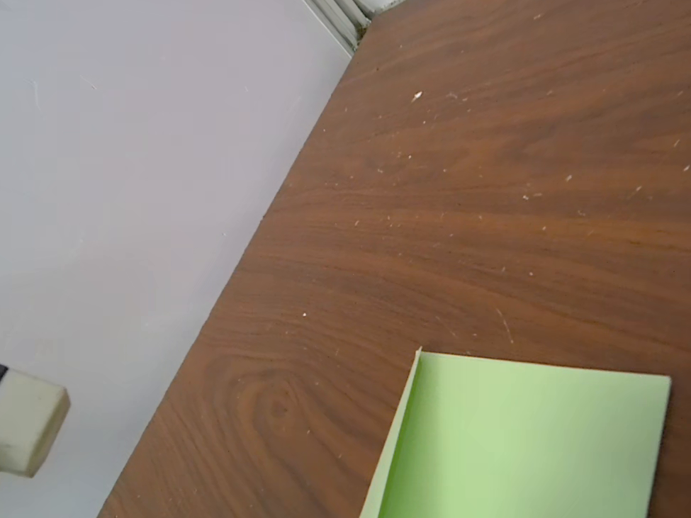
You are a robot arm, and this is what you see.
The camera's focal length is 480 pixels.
How far into the scene is the point at 60,262, counting from the camera (mm)?
458 mm
How far into the scene is the point at 423,366, counting from the camera (mm)?
252 mm
How far into the scene is the point at 98,304, counting from the camera (mm)?
476 mm
How far into the scene is the point at 8,217, counting from the camera (mm)?
435 mm
How far into the scene is the point at 57,370, counting from the camera (mm)?
458 mm
How far into the scene is the point at 619,431, counting from the camera (mm)?
166 mm
How far away from the viewer does the point at 444,202 sit (mm)?
326 mm
Straight-line distance, the point at 98,304 to the point at 60,262 (mm)?
50 mm
